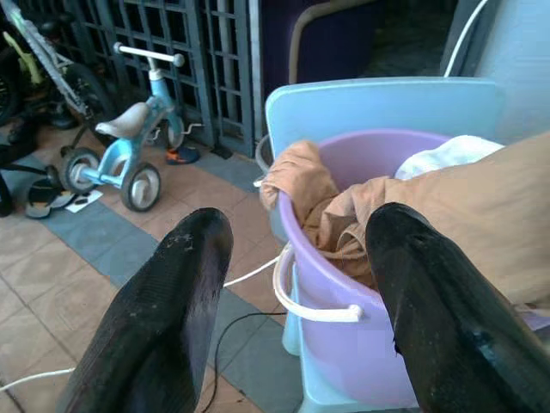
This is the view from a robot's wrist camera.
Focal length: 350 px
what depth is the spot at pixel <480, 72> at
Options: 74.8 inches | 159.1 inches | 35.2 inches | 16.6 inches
35.2 inches
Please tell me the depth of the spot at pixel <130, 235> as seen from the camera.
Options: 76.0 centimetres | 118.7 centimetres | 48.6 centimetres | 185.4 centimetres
118.7 centimetres
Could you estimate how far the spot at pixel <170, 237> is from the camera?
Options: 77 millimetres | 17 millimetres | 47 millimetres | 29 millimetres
77 millimetres
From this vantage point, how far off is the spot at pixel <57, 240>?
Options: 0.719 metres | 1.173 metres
1.173 metres
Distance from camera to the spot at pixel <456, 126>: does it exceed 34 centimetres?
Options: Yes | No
Yes
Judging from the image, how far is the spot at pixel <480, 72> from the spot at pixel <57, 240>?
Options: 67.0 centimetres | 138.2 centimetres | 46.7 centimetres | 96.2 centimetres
138.2 centimetres
